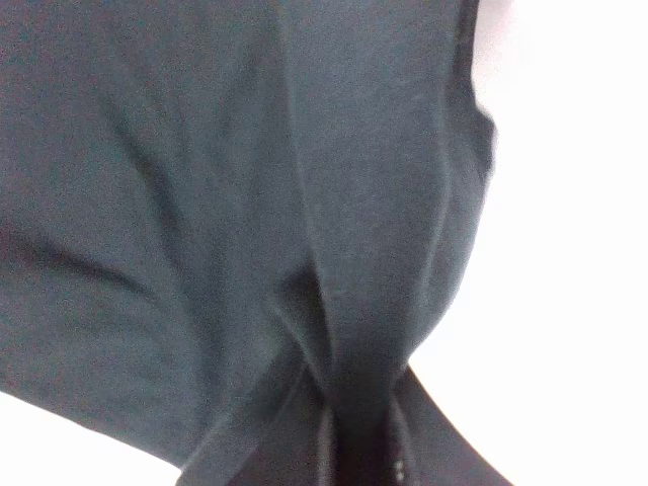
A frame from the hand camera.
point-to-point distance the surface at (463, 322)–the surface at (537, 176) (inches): 3.1
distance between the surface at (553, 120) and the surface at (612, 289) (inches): 3.3
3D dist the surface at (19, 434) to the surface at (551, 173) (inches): 12.1
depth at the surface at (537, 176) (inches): 11.5
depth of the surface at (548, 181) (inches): 11.5
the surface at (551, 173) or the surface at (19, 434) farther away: surface at (19, 434)
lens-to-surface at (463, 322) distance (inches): 11.9
